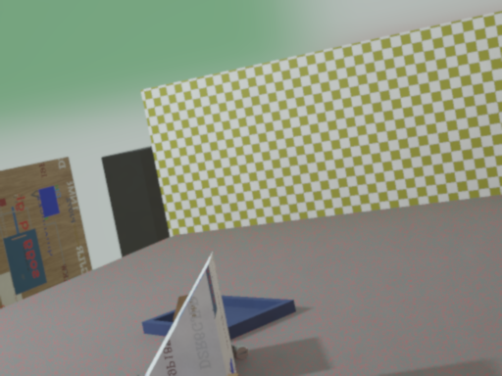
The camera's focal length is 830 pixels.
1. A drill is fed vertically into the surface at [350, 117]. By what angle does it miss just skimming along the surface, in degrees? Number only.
0
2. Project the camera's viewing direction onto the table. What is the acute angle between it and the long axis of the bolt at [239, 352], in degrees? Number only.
25
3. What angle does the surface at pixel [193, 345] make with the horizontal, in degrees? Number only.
90
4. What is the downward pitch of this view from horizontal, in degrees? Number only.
5
